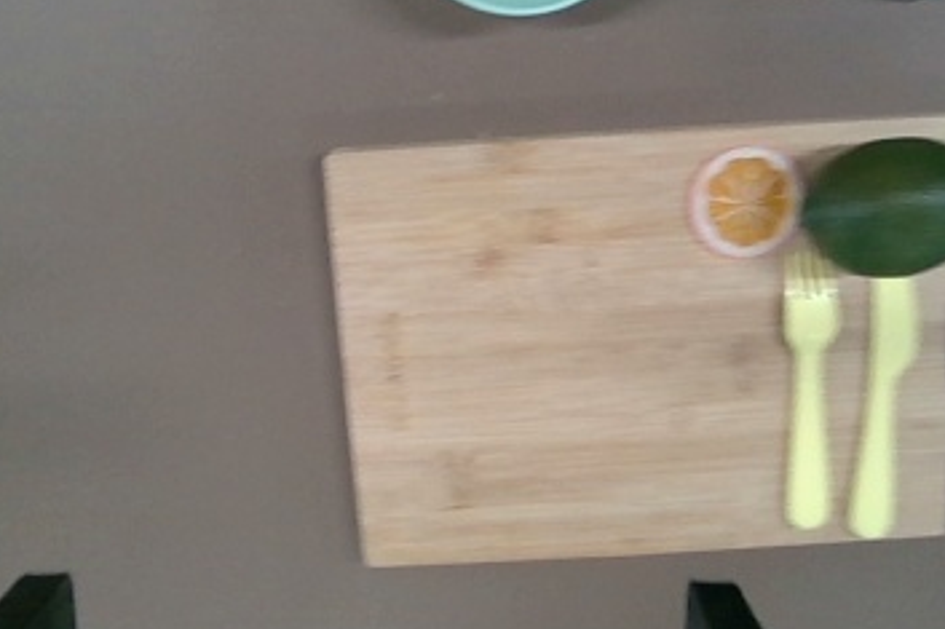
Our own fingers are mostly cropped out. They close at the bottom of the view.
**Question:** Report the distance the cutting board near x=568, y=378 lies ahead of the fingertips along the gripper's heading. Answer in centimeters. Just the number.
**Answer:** 38.9

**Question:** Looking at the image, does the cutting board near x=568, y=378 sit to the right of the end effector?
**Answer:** yes

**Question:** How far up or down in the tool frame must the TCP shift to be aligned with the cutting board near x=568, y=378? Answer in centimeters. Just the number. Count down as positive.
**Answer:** 6.6

